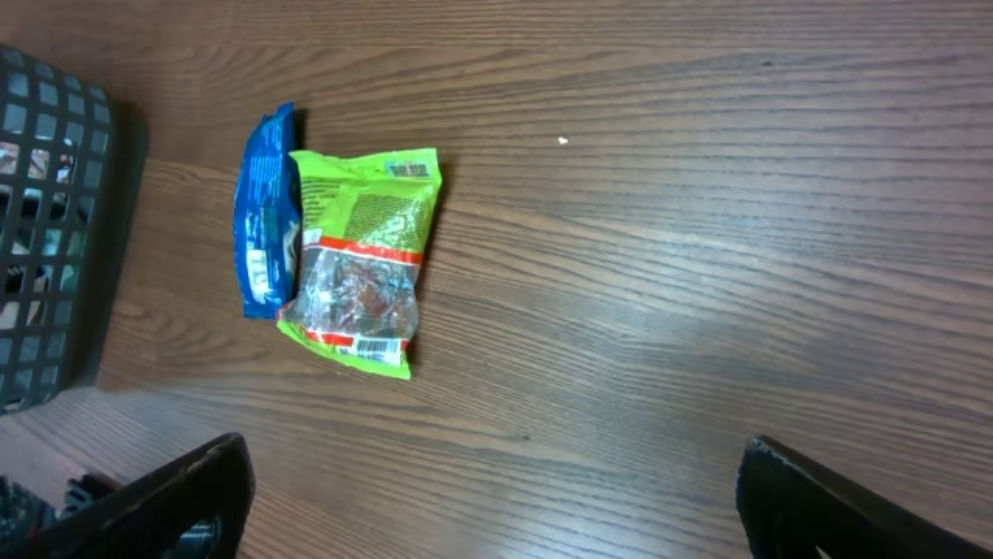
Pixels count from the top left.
What is the current distance between the fingertips and the green packet located at 370,194 (metres)? Return JSON.
Answer:
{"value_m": 0.328}
L/R offset to the blue packet located at 267,193 from the tips (metres)? Return JSON. Use signs: + is right.
Answer:
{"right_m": -0.193}
Robot self-check: advance 0.2m in gripper direction; still short of the blue packet located at 267,193? Return JSON.
Answer:
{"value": true}
